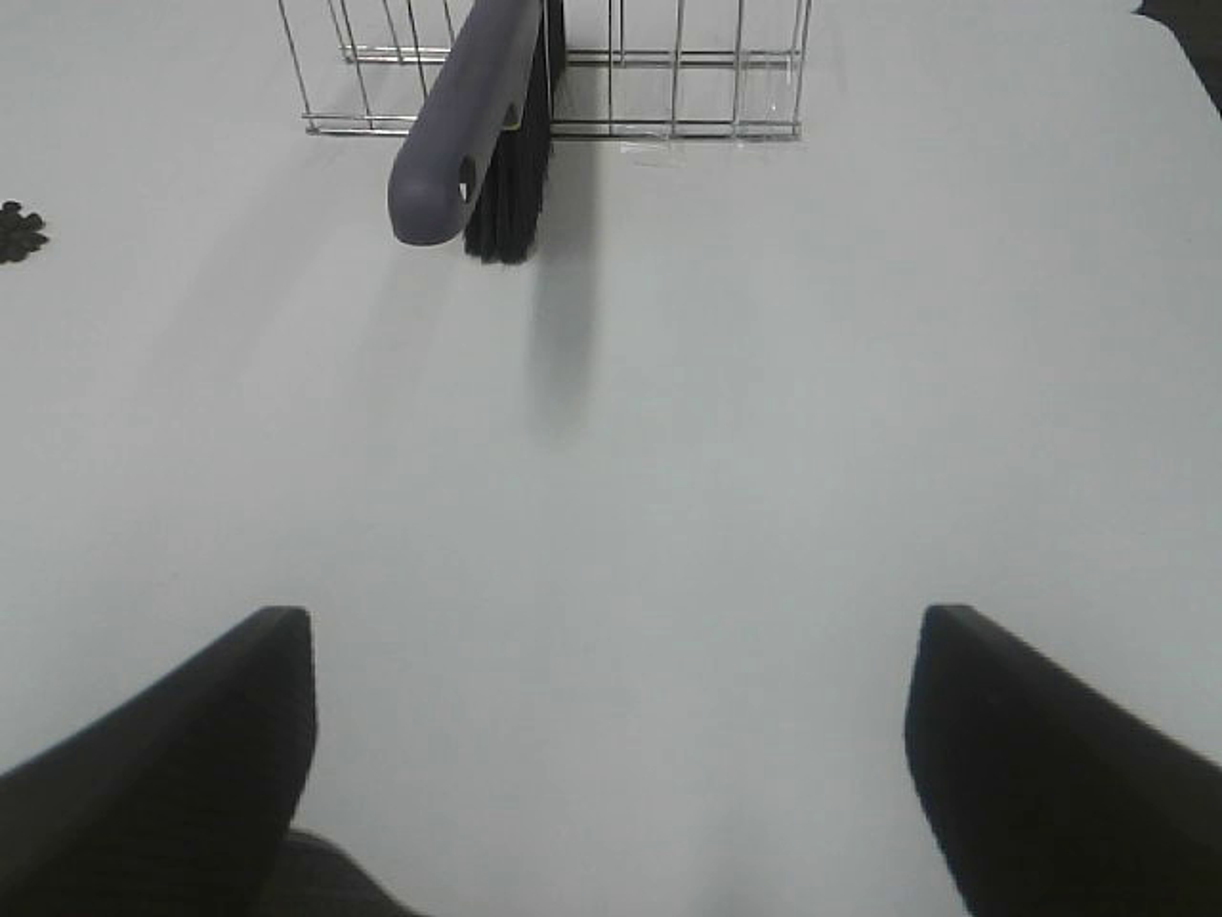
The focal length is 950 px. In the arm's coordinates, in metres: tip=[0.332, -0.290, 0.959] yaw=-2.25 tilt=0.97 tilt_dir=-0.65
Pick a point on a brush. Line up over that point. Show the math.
Brush: pixel (468, 115)
Going straight down, the gripper lands: below the picture
Error right in the picture ≈ -0.054 m
Error up in the picture ≈ 0.265 m
Picture right, in the arm's axes = (cos(yaw), sin(yaw)) = (cos(-2.25), sin(-2.25)) = (-0.628, -0.778)
Picture up, in the arm's axes = (-sin(yaw), cos(yaw)) = (0.778, -0.628)
Move = error right * picture right + error up * picture up = -0.054 * (-0.628, -0.778) + 0.265 * (0.778, -0.628) = (0.240, -0.124) m
Target = tip + move = (0.332, -0.290) + (0.240, -0.124) = (0.572, -0.414) m
Distance to move = sqrt(0.240^2 + (-0.124)^2) = 0.270 m
Lined up already (within 0.02 m)? 0.270 >= 0.02, so no
